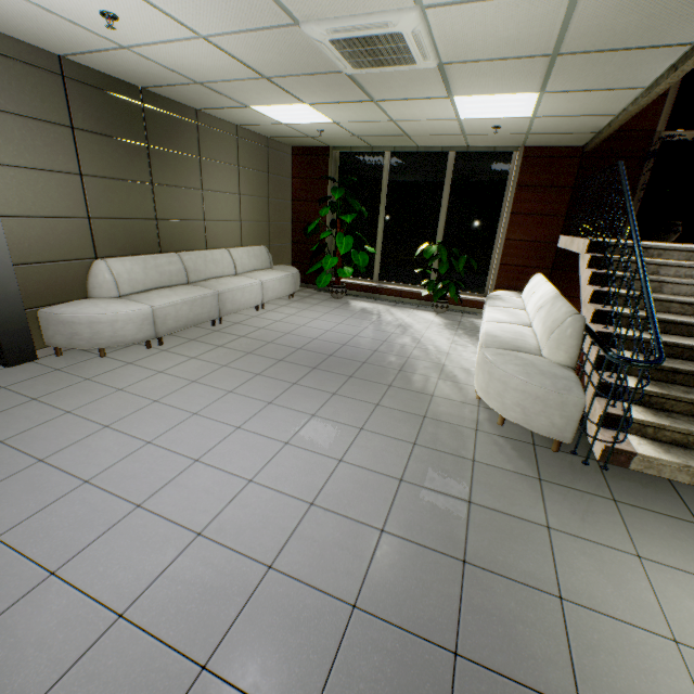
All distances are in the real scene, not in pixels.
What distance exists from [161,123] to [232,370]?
153 inches

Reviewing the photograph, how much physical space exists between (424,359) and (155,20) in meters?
4.50

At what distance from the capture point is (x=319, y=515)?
2275 mm

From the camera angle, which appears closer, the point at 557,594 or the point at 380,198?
the point at 557,594

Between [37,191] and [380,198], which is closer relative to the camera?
[37,191]

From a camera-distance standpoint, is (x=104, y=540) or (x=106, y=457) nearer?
(x=104, y=540)

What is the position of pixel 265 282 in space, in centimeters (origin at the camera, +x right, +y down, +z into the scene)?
(-159, -125, 673)

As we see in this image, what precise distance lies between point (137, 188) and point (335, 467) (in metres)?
4.85

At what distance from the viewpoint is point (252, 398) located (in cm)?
363

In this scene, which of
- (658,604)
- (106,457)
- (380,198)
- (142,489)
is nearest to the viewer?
(658,604)

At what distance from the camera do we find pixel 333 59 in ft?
10.9

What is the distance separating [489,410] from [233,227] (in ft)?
19.0

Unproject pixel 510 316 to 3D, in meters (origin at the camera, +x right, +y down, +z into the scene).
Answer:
(2.38, -0.45, 5.05)

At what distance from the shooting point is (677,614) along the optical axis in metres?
1.83

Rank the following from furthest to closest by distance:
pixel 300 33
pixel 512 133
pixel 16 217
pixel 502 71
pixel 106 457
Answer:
1. pixel 512 133
2. pixel 16 217
3. pixel 502 71
4. pixel 300 33
5. pixel 106 457

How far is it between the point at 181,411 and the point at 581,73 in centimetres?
507

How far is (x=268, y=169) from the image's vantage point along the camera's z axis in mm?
7559

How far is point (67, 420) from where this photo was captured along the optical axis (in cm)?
307

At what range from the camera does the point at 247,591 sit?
179 centimetres

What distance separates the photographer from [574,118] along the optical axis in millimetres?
4758

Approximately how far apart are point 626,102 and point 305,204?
6.24m

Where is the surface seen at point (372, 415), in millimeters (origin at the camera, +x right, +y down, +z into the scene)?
(254, 688, 3465)

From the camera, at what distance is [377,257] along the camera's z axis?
27.5 feet
